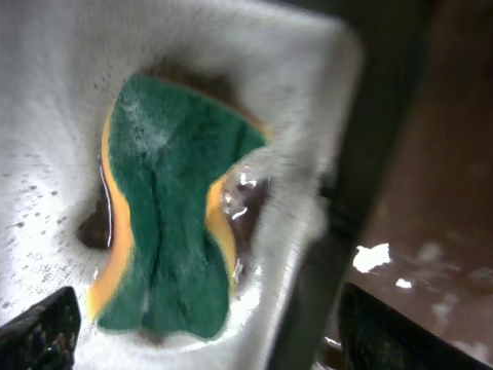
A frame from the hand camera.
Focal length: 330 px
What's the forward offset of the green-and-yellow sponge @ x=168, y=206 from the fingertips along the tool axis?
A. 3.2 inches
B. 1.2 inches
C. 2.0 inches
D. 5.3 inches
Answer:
C
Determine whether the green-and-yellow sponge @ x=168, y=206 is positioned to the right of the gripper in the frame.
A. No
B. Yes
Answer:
A
